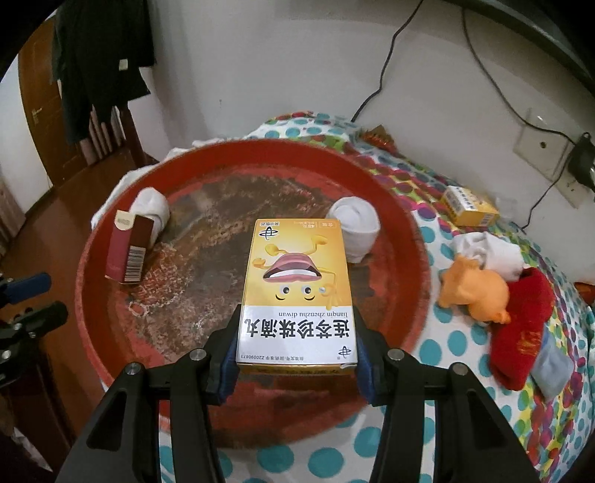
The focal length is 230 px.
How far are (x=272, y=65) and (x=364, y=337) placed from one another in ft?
1.834

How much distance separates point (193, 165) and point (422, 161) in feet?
1.225

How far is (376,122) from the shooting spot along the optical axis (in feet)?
1.160

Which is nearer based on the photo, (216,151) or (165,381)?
(165,381)

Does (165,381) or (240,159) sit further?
(240,159)

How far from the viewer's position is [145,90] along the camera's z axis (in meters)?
0.565

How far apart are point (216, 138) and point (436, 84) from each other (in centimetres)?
69.2

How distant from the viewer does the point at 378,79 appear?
0.964 feet

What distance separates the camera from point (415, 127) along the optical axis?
31.2 centimetres

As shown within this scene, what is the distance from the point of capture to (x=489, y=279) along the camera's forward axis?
0.489 feet

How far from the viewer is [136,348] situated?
14.0cm

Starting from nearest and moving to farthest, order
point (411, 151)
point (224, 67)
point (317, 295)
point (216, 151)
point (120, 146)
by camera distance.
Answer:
point (317, 295) < point (216, 151) < point (411, 151) < point (224, 67) < point (120, 146)

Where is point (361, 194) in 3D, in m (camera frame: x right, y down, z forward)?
(0.075, -0.068, 0.253)

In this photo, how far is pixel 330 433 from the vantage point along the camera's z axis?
0.117 m

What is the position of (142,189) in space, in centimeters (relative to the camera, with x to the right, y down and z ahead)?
(-18.7, -7.6, 22.5)

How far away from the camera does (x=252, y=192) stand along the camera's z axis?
0.262 metres

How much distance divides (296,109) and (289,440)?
1.792 ft
